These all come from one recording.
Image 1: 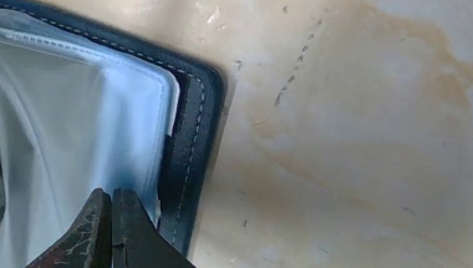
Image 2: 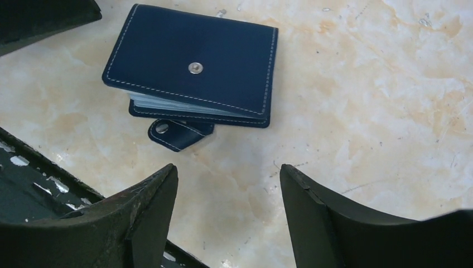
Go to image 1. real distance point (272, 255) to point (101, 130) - 5 cm.
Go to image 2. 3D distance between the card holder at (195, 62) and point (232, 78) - 3 cm.
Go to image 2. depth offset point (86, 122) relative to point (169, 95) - 3 cm.
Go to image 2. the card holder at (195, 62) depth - 16 cm.
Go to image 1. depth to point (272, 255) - 14 cm.
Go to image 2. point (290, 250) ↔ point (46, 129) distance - 20 cm.
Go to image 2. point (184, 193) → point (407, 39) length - 22 cm.
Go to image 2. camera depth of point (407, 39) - 20 cm.
